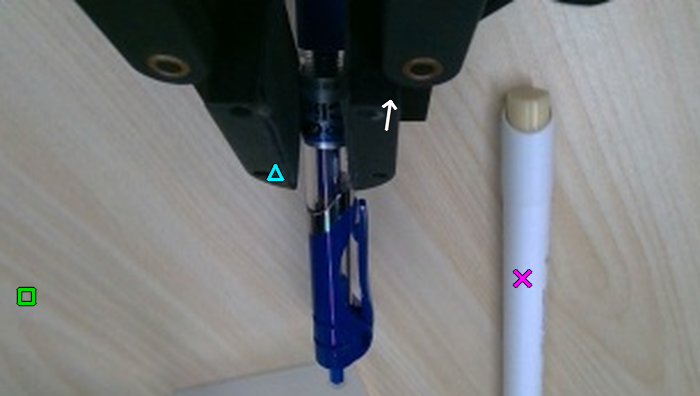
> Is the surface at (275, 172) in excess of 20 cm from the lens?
no
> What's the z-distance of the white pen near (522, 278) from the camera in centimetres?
roughly 14.3 cm
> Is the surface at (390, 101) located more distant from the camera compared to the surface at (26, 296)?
no
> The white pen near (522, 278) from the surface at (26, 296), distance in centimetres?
roughly 15.8 cm
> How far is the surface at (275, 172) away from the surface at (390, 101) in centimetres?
roughly 2.9 cm
